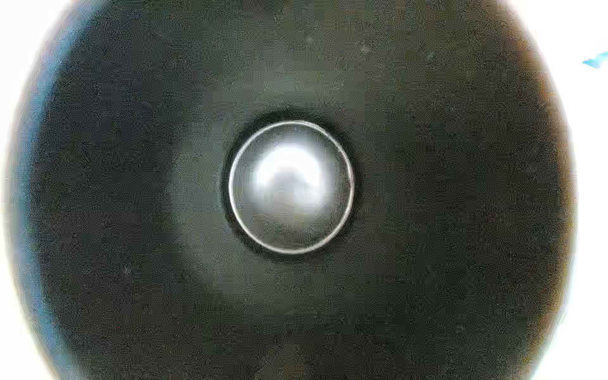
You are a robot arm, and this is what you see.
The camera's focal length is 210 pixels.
| the point at (262,363) z-depth (millimeters) | 91 |
| distance camera to the point at (64,42) (millimeters) | 57 |
| the point at (302,349) z-depth (millimeters) | 64 |
